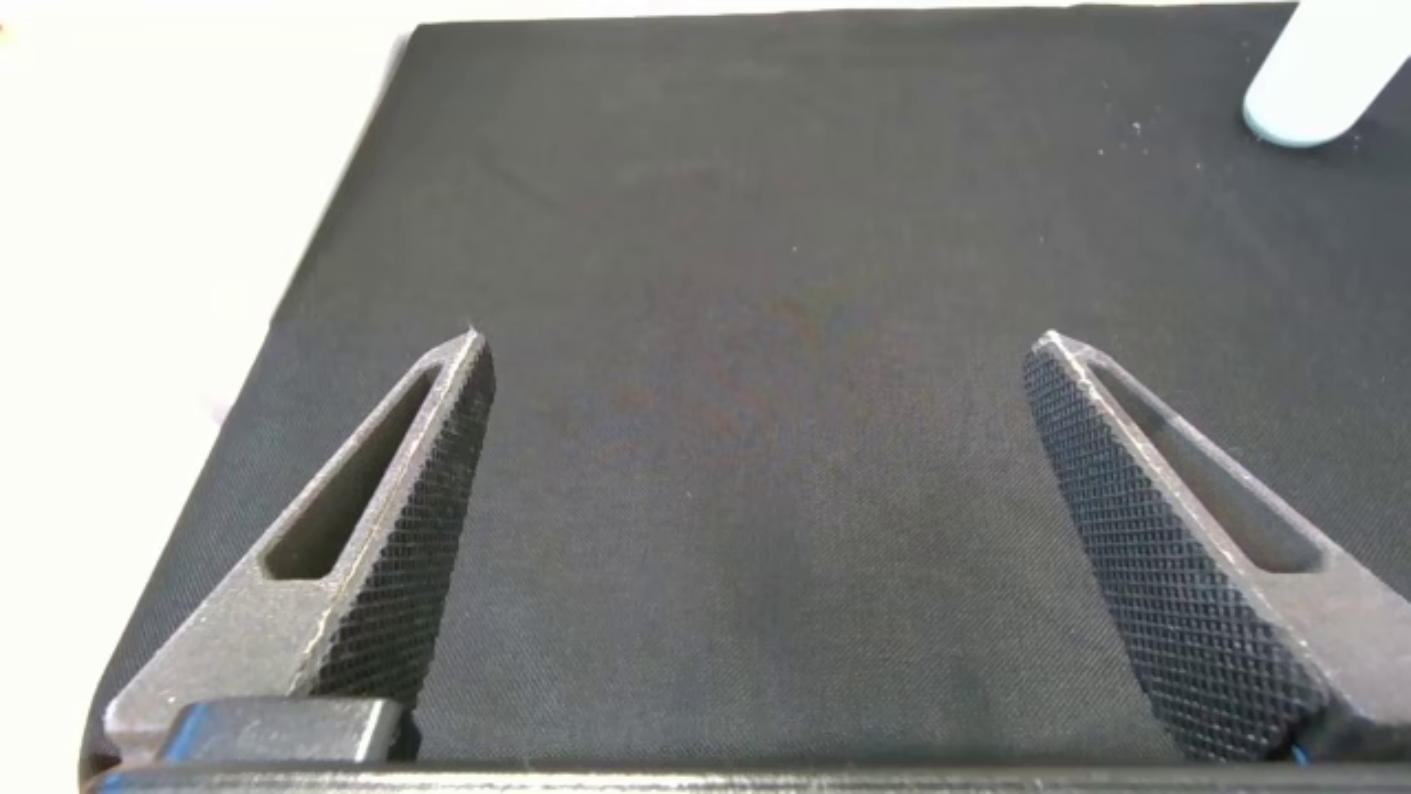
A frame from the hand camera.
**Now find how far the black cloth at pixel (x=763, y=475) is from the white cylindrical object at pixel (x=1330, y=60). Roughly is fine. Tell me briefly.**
45 centimeters

